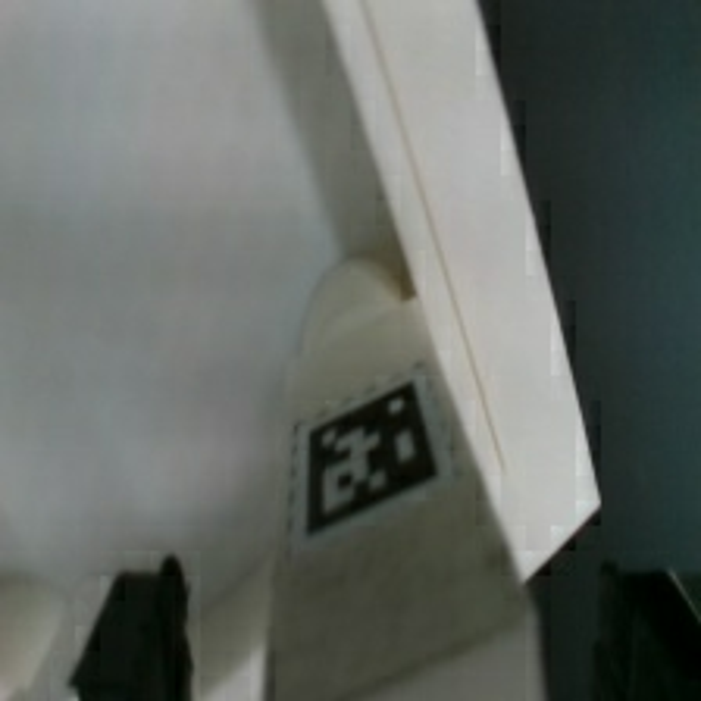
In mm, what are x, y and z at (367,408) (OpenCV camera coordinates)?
(2, 7, 91)

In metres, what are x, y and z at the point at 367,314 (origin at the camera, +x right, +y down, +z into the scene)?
(0.003, -0.004, 0.115)

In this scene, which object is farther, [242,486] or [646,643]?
[242,486]

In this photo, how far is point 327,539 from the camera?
2.89 inches

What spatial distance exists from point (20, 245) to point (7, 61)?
0.087 feet

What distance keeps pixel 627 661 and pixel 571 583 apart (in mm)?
100

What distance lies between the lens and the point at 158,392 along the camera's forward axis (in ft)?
0.466

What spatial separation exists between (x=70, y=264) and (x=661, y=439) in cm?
18.1

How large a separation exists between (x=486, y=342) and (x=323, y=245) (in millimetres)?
47

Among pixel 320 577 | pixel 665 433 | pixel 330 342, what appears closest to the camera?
pixel 320 577

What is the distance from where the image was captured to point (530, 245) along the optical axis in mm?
118

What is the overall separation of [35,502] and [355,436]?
0.111m

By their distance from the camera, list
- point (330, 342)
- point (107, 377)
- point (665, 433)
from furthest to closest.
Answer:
1. point (665, 433)
2. point (107, 377)
3. point (330, 342)

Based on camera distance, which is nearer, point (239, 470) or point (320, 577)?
point (320, 577)

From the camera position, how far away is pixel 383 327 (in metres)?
0.109

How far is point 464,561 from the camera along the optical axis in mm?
63

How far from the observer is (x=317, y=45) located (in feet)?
0.422

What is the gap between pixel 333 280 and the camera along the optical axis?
0.135 m

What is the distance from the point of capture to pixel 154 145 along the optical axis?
0.130 meters

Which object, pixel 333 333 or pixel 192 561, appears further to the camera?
pixel 192 561

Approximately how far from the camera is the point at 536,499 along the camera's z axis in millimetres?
132

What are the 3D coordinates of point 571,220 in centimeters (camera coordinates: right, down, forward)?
(6.3, -2.1, 14.6)

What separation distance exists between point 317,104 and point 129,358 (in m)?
0.066
